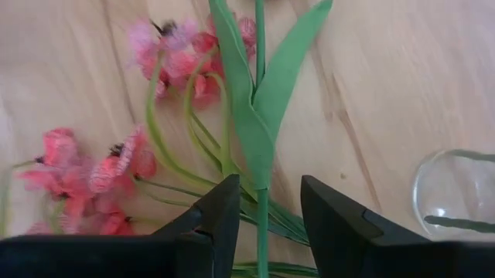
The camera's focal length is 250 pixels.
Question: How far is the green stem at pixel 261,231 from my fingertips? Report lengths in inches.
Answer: The green stem at pixel 261,231 is 1.0 inches away.

